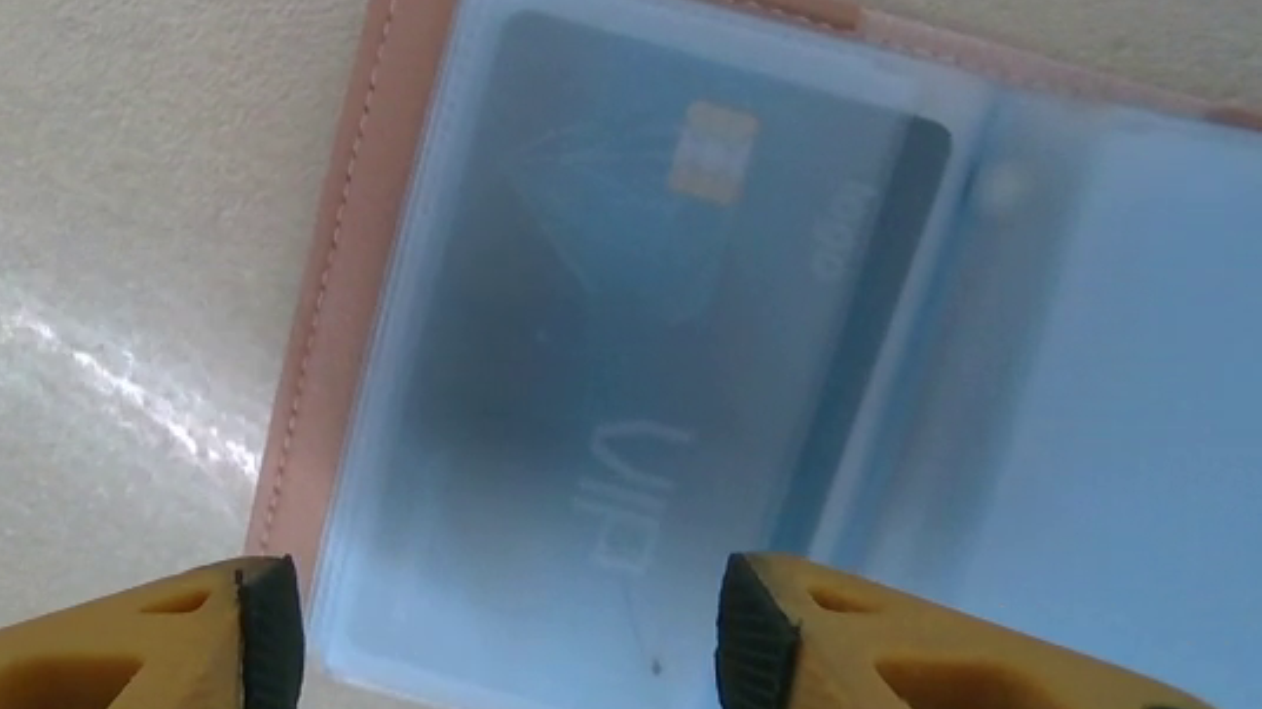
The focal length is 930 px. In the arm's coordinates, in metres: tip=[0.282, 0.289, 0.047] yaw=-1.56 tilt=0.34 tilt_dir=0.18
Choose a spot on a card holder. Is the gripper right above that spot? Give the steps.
Card holder: pixel (344, 224)
Going straight down, the gripper lands at: (524, 492)
Gap right in the picture ≈ -0.025 m
Gap up in the picture ≈ 0.034 m
Picture right, in the arm's axes = (cos(yaw), sin(yaw)) = (cos(-1.56), sin(-1.56)) = (0.011, -1.000)
Picture up, in the arm's axes = (-sin(yaw), cos(yaw)) = (1.000, 0.011)
Move = gap right × picture right + gap up × picture up = -0.025 × (0.011, -1.000) + 0.034 × (1.000, 0.011) = (0.034, 0.025) m
Goal = tip + move = (0.282, 0.289) + (0.034, 0.025) = (0.316, 0.314) m
Length of the move = √(0.034² + 0.025²) = 0.042 m
Lined up (within 0.02 m)? 0.042 ≥ 0.02, so no
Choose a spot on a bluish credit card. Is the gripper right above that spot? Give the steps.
Bluish credit card: pixel (698, 316)
Going straight down, the gripper lands at: (524, 492)
Gap right in the picture ≈ 0.021 m
Gap up in the picture ≈ 0.024 m
Picture right, in the arm's axes = (cos(yaw), sin(yaw)) = (cos(-1.56), sin(-1.56)) = (0.011, -1.000)
Picture up, in the arm's axes = (-sin(yaw), cos(yaw)) = (1.000, 0.011)
Move = gap right × picture right + gap up × picture up = 0.021 × (0.011, -1.000) + 0.024 × (1.000, 0.011) = (0.024, -0.021) m
Goal = tip + move = (0.282, 0.289) + (0.024, -0.021) = (0.306, 0.268) m
Length of the move = √(0.024² + (-0.021)²) = 0.032 m
Lined up (within 0.02 m)? 0.032 ≥ 0.02, so no
